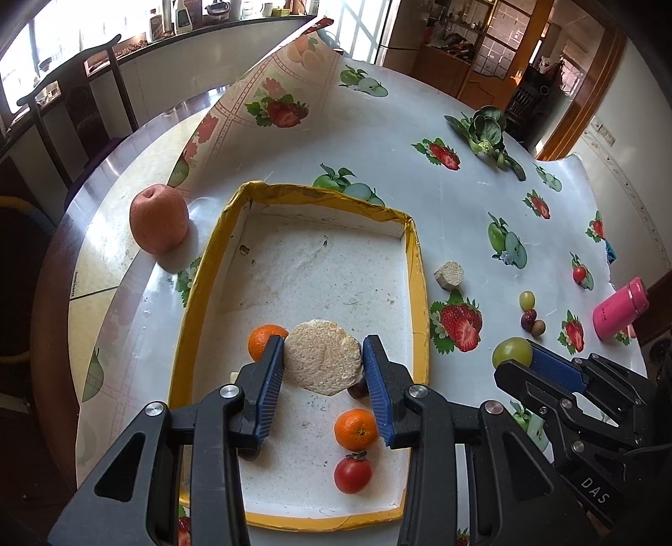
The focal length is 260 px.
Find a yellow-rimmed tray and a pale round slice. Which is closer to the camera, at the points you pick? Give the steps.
Yellow-rimmed tray: pixel (416, 269), depth ≈ 23.9 cm
Pale round slice: pixel (322, 362), depth ≈ 11.4 cm
Compare the depths: 11.4 < 23.9
Closer to the camera: pale round slice
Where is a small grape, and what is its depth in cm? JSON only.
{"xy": [526, 299], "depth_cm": 26.5}
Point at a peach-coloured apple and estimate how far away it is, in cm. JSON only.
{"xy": [158, 219], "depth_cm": 21.2}
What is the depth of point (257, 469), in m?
0.163
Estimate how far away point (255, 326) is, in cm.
22.3
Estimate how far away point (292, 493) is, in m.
0.156
